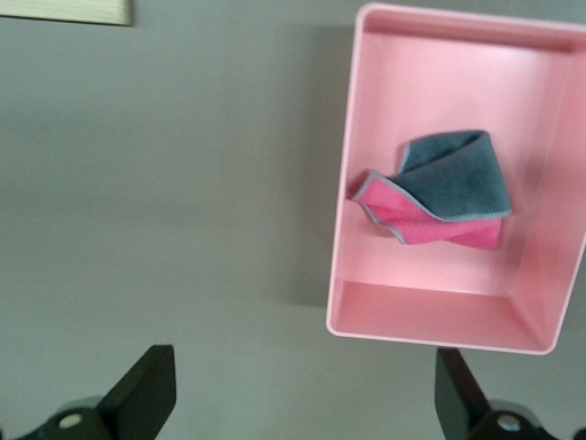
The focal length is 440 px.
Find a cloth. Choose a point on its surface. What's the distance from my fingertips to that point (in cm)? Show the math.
Where the fingertips would meet: pixel (310, 358), depth ≈ 16.4 cm
Cloth: pixel (445, 189), depth ≈ 49.3 cm
Forward = object depth − fingertip depth = 49.3 − 16.4 = 32.9 cm
Right of the fingertips ≈ 12.9 cm
Down from the fingertips ≈ -6.8 cm
Straight-line distance = √(forward² + right² + down²) = √(32.9² + 12.9² + (-6.8)²) = 36.0 cm
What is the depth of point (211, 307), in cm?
57.3
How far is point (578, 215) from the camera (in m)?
0.441
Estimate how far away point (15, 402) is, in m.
0.626
